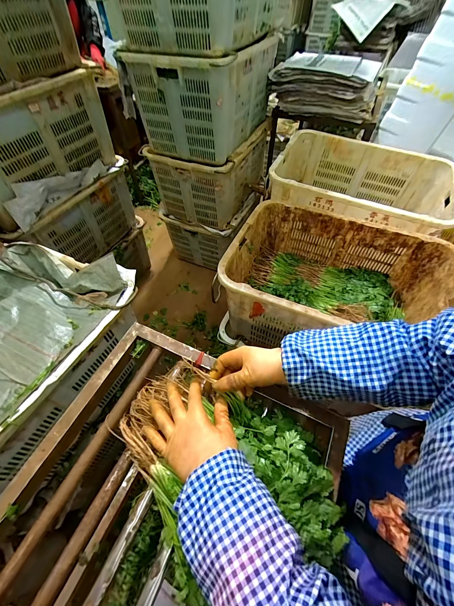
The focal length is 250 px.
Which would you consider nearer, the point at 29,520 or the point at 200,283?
the point at 29,520

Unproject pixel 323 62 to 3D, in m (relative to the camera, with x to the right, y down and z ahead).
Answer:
(0.442, -1.100, 1.161)

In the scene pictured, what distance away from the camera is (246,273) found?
103.9cm

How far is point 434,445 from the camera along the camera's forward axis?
241 mm

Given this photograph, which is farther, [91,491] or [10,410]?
[91,491]

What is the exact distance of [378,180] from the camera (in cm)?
123.4

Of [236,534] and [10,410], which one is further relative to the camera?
[10,410]

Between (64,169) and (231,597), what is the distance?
1.260 meters

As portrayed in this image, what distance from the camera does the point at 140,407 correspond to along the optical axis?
0.430 metres

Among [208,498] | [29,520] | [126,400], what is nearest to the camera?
[208,498]

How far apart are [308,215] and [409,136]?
0.782 m

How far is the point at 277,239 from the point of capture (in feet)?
3.549

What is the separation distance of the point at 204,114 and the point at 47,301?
34.62 inches

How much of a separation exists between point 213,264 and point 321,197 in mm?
878

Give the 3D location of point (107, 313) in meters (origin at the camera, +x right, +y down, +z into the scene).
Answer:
(-0.321, 0.028, 0.685)

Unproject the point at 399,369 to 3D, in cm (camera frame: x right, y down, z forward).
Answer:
(21.8, 8.4, 32.1)

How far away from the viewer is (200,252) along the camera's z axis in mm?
1648

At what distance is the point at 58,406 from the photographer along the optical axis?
0.650 metres

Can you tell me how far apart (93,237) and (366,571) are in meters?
1.395

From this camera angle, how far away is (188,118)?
3.322 feet

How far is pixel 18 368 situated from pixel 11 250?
1.366 feet

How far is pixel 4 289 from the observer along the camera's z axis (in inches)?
31.76

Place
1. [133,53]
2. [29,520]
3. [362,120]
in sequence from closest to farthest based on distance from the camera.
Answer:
[29,520]
[133,53]
[362,120]
